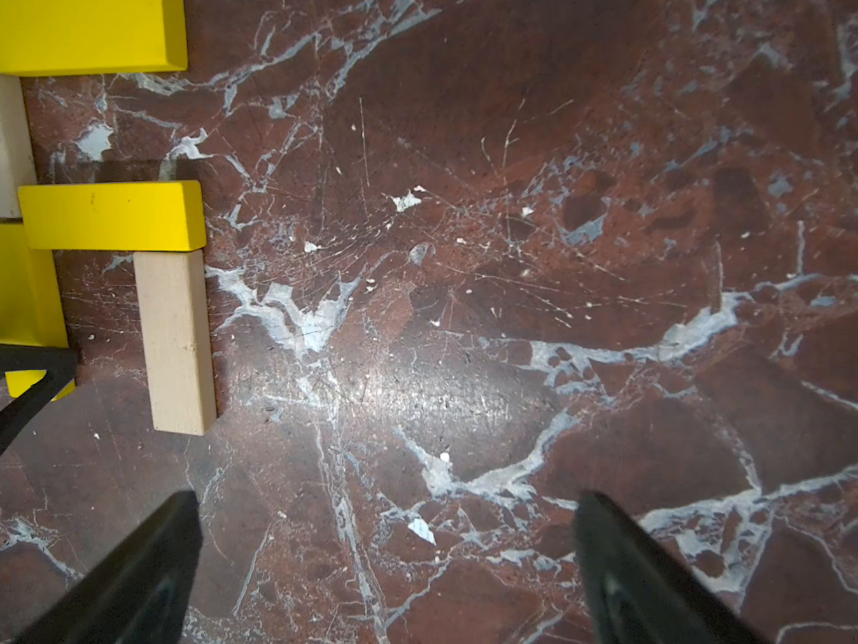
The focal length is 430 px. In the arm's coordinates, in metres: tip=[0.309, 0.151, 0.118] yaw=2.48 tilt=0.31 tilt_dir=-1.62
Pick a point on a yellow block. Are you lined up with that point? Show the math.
Yellow block: at (116, 29)
Going straight down, the gripper lands at: (433, 326)
Offset right in the picture ≈ -0.137 m
Offset up in the picture ≈ 0.123 m
Picture right, in the arm's axes = (cos(yaw), sin(yaw)) = (cos(2.48), sin(2.48)) = (-0.789, 0.614)
Picture up, in the arm's axes = (-sin(yaw), cos(yaw)) = (-0.614, -0.789)
Move = offset right · picture right + offset up · picture up = -0.137 · (-0.789, 0.614) + 0.123 · (-0.614, -0.789) = (0.033, -0.181) m
Goal = tip + move = (0.309, 0.151) + (0.033, -0.181) = (0.342, -0.030) m
Distance to move = √(0.033² + (-0.181)²) = 0.184 m
Lined up (within 0.02 m)? 0.184 ≥ 0.02, so no
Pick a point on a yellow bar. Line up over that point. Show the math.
Yellow bar: at (23, 281)
Going straight down, the gripper lands at: (433, 326)
Offset right in the picture ≈ -0.209 m
Offset up in the picture ≈ 0.015 m
Picture right, in the arm's axes = (cos(yaw), sin(yaw)) = (cos(2.48), sin(2.48)) = (-0.789, 0.614)
Picture up, in the arm's axes = (-sin(yaw), cos(yaw)) = (-0.614, -0.789)
Move = offset right · picture right + offset up · picture up = -0.209 · (-0.789, 0.614) + 0.015 · (-0.614, -0.789) = (0.156, -0.140) m
Goal = tip + move = (0.309, 0.151) + (0.156, -0.140) = (0.465, 0.011) m
Distance to move = √(0.156² + (-0.140)²) = 0.210 m
Lined up already (within 0.02 m)? 0.210 ≥ 0.02, so no
